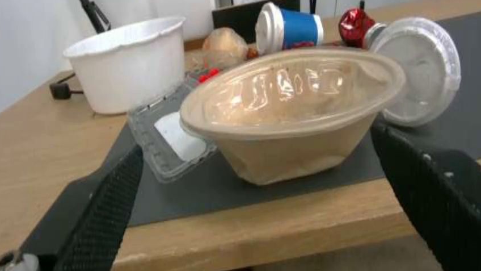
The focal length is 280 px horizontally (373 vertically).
Q: Measure the width of the tan bowl at pixel column 280, row 129 from the image. Answer in a sentence.
A: It measures about 163 mm.
Q: Range to the tan bowl at pixel column 280, row 129? Tell me briefly.
A: Somewhere near 197 mm.
